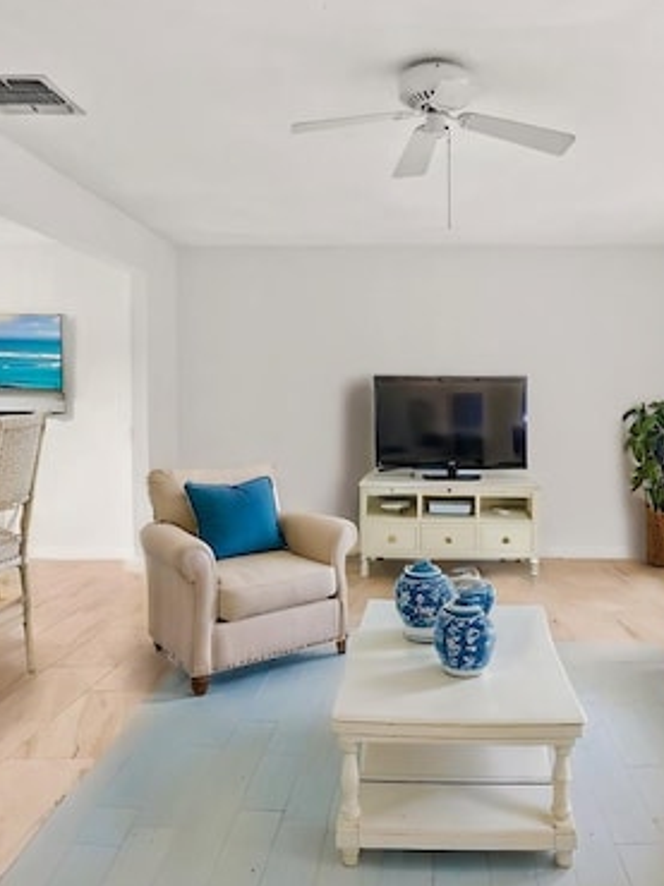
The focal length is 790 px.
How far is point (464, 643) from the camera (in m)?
2.276
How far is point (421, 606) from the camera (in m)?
2.645
